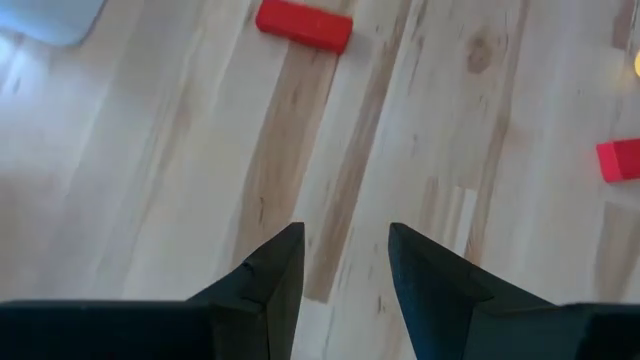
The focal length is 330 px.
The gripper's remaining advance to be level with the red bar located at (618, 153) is 5.1 in.
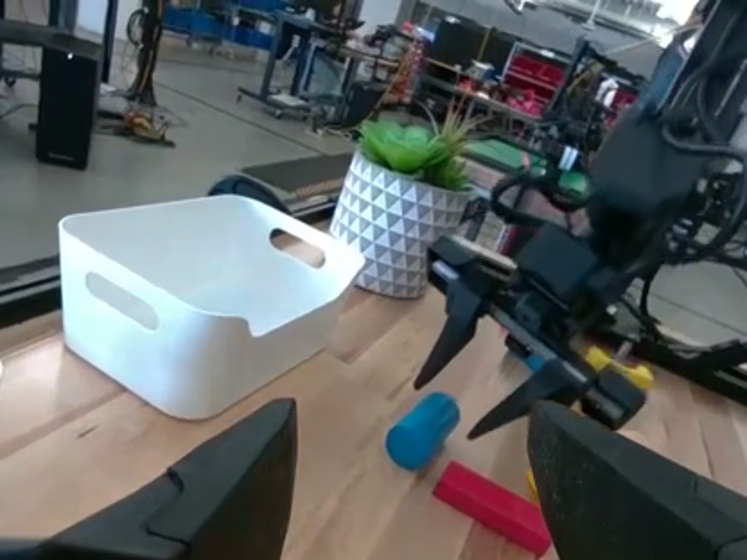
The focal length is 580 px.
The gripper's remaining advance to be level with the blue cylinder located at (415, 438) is 9.2 in.
